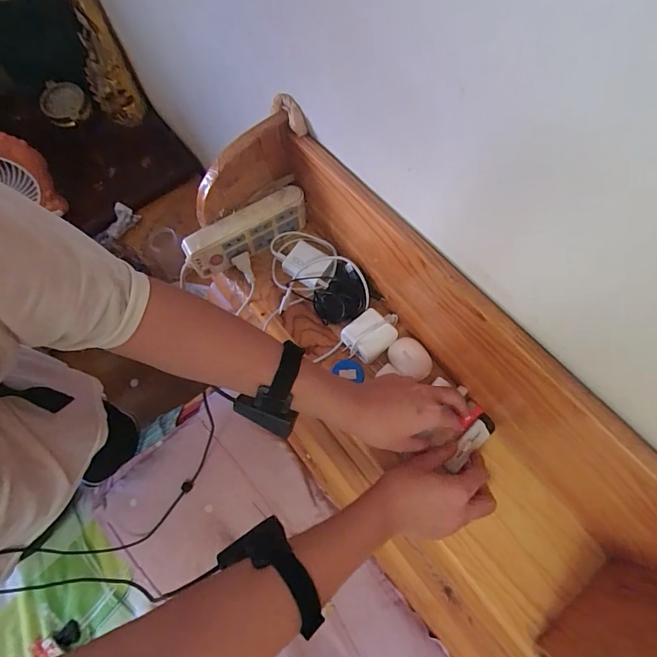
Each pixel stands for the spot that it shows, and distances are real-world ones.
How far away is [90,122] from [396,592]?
4.213 feet

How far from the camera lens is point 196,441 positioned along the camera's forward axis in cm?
84.3

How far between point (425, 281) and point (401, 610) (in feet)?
1.971

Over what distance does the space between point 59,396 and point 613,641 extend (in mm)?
700

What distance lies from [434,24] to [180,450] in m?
0.817

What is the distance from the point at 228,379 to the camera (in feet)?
1.287

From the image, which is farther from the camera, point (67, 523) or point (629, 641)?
point (67, 523)

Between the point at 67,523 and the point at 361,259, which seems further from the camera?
the point at 67,523

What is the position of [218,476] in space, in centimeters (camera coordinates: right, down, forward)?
(-21.6, 29.2, 79.3)

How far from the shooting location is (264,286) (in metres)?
0.571

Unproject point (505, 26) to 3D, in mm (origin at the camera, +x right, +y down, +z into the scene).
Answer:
(158, -271, 361)

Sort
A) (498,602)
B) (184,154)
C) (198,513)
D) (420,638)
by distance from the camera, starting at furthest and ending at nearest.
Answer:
(184,154) > (198,513) > (420,638) > (498,602)

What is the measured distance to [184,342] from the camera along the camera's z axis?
0.370 m

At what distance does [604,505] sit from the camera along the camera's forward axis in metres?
0.411

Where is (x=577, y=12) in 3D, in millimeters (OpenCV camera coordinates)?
(209, -265, 339)

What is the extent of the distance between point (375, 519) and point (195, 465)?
526 mm

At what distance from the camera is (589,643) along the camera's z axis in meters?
0.388

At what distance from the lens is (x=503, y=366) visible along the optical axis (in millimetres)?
407

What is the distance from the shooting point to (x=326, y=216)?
1.760 feet

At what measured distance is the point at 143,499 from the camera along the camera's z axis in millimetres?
800

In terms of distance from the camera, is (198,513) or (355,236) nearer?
(355,236)

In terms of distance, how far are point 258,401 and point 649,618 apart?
0.411 metres

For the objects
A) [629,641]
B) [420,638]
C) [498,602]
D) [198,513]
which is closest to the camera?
[629,641]
